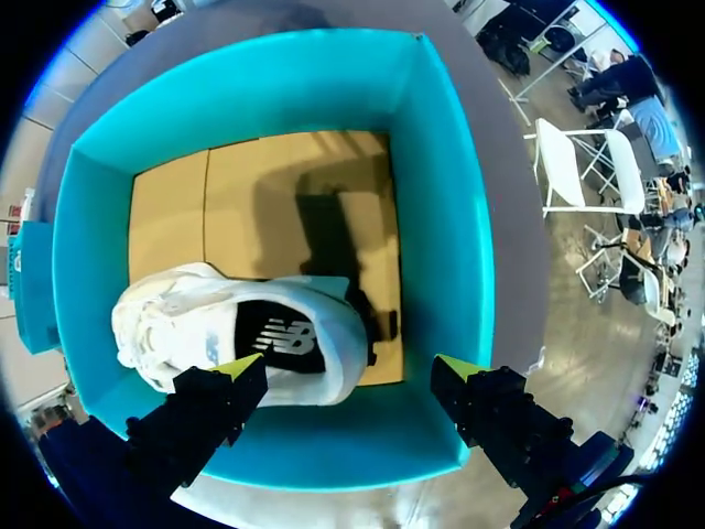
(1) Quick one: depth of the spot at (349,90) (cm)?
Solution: Approx. 16.1 centimeters.
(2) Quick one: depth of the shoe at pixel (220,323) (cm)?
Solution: Approx. 12.6 centimeters.
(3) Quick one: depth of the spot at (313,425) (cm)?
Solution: Approx. 16.0 centimeters.
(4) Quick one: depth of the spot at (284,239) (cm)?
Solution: Approx. 22.6 centimeters.
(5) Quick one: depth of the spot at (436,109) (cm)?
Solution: Approx. 11.2 centimeters.
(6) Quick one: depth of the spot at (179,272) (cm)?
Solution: Approx. 19.0 centimeters.
